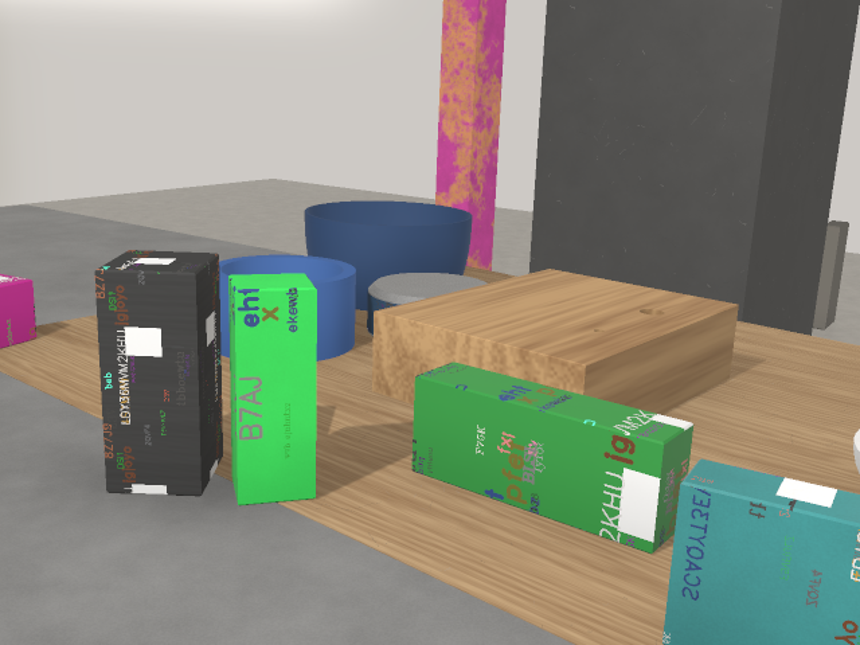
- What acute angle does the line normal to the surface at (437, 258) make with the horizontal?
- ~6 degrees
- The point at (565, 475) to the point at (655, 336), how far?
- ~14 cm
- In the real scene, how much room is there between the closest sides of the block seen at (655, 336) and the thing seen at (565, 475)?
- ~4 cm
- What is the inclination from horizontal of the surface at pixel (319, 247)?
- ~85 degrees
